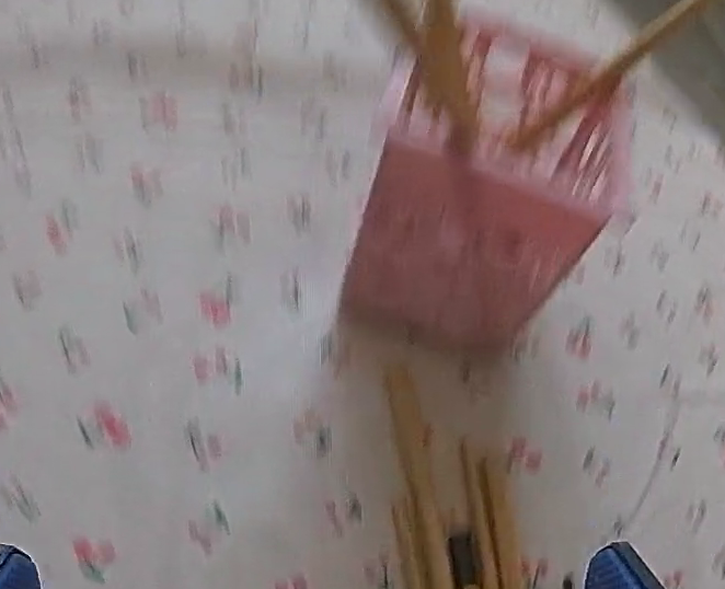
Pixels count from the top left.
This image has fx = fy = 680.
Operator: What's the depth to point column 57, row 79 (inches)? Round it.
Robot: 12 in.
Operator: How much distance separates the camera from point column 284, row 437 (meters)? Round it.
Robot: 0.23 m.
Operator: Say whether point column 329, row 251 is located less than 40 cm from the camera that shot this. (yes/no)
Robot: Yes.
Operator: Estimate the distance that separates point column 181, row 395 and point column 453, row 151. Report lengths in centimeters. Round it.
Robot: 13 cm.
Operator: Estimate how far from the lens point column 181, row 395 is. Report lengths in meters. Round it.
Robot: 0.23 m.
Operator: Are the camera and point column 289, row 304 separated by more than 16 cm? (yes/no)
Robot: Yes.
